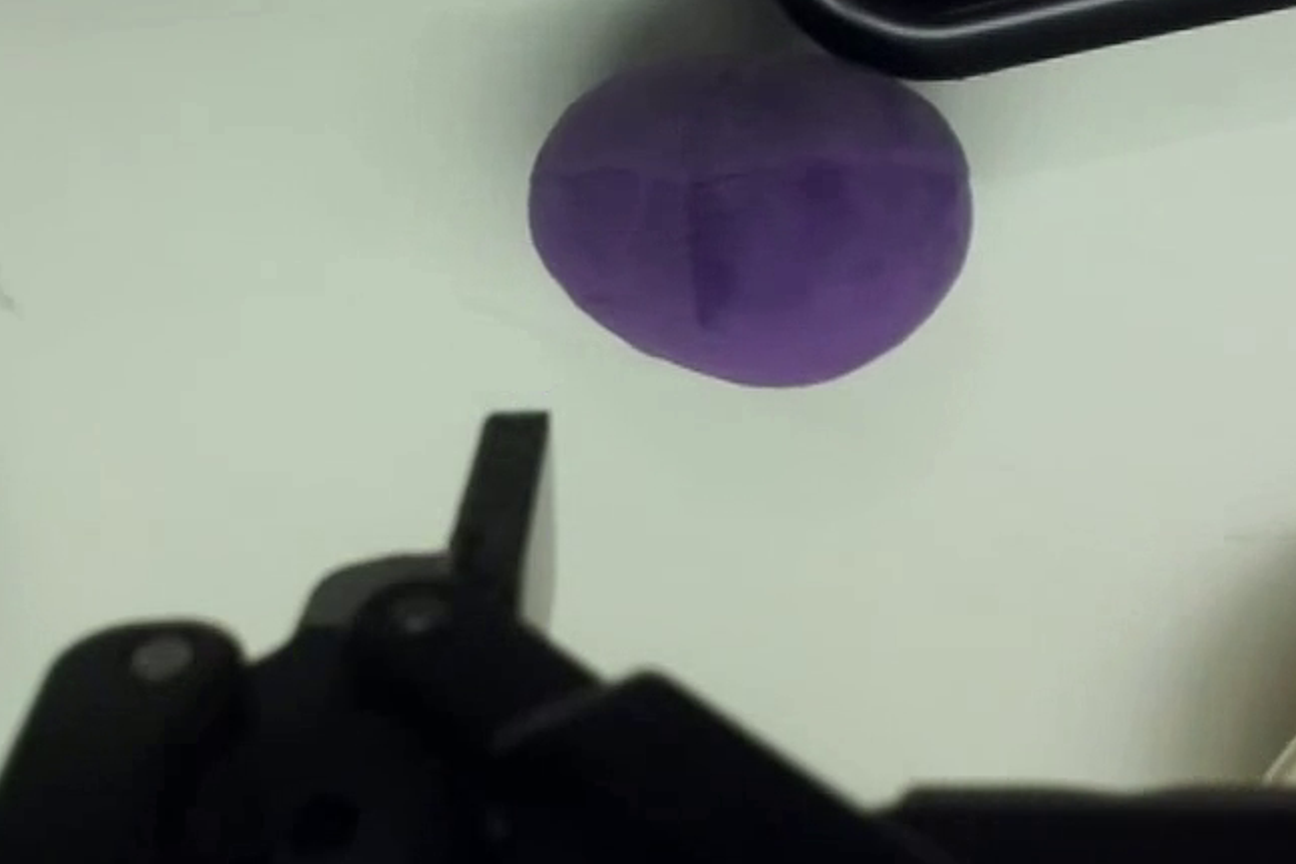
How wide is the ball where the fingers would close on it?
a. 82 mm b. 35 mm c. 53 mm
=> a.
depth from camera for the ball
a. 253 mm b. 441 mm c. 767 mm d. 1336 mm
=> a.
